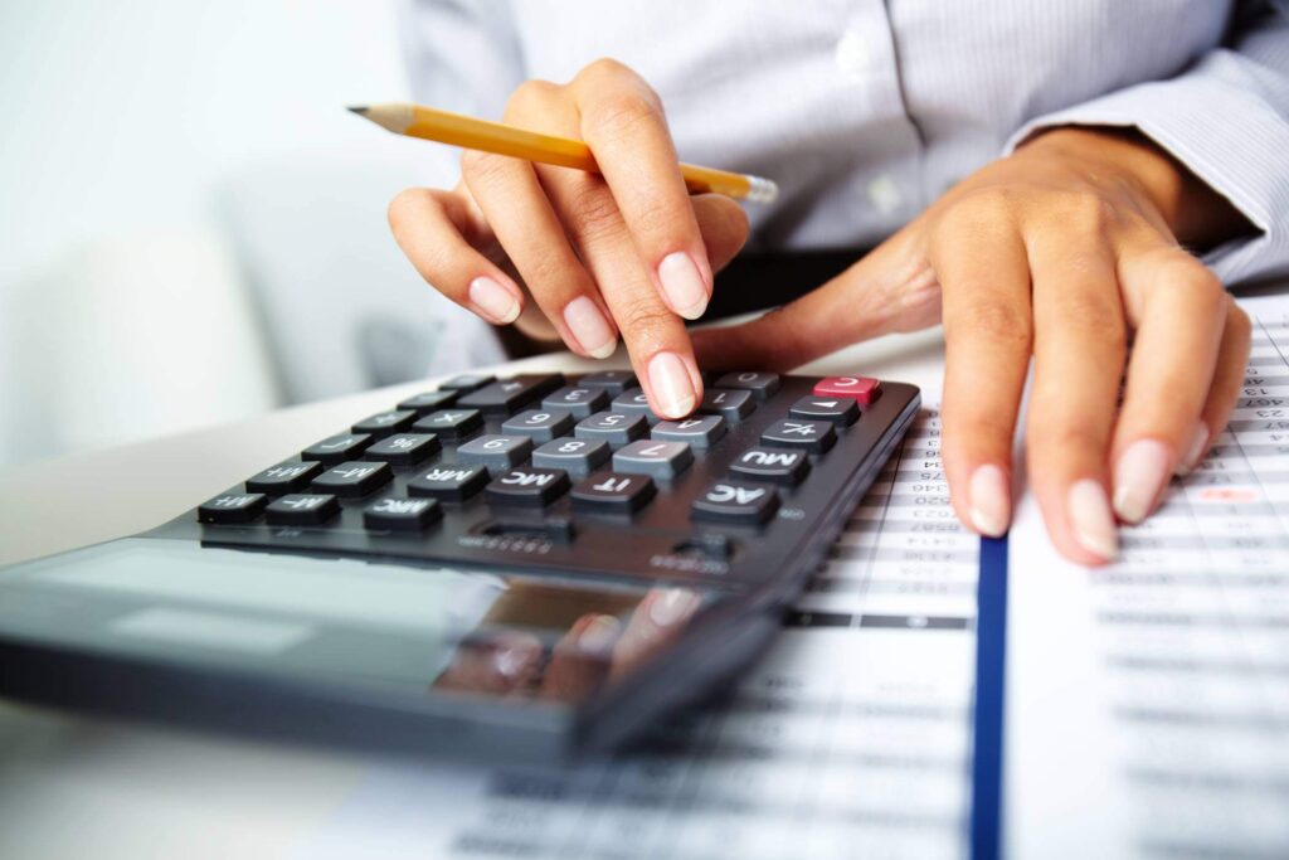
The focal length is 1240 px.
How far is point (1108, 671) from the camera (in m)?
0.198
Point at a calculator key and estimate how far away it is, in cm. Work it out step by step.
Pixel: (511, 393)
Opposite edges: (460, 406), (562, 379)
Size in pixels = √((562 − 460)² + (406 − 379)²) = 106 px
Physical size ≈ 2.8 cm
Distance = focal length × physical size ÷ size in pixels = 1240 × 2.8 ÷ 106 = 32.8 cm
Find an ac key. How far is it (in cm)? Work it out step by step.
Pixel: (737, 503)
Opposite edges: (694, 504), (777, 500)
Size in pixels = √((777 − 694)² + (504 − 500)²) = 83 px
Physical size ≈ 1.5 cm
Distance = focal length × physical size ÷ size in pixels = 1240 × 1.5 ÷ 83 = 22.4 cm
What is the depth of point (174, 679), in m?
0.192
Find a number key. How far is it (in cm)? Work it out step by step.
Pixel: (572, 455)
Opposite edges: (533, 457), (607, 453)
Size in pixels = √((607 − 533)² + (457 − 453)²) = 74 px
Physical size ≈ 1.6 cm
Distance = focal length × physical size ÷ size in pixels = 1240 × 1.6 ÷ 74 = 26.8 cm
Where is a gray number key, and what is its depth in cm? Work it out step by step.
Pixel: (653, 460)
Opposite edges: (613, 461), (692, 457)
Size in pixels = √((692 − 613)² + (461 − 457)²) = 79 px
Physical size ≈ 1.6 cm
Distance = focal length × physical size ÷ size in pixels = 1240 × 1.6 ÷ 79 = 25.1 cm
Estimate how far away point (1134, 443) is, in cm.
23.6
